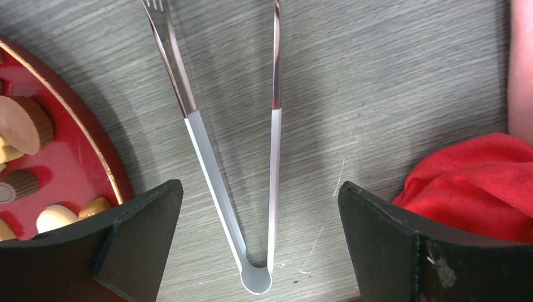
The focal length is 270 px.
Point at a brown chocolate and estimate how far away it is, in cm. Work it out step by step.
Location: (26, 127)
Endpoints: (26, 97), (26, 153)
Span in the image = 153 - 97 = 56 px
Actual span ≈ 3.4 cm
Depth = focal length × actual span / span in the image = 270 × 3.4 / 56 = 16.4 cm
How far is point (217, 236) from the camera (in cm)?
20.3
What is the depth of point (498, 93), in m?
0.16
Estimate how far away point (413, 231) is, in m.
0.08
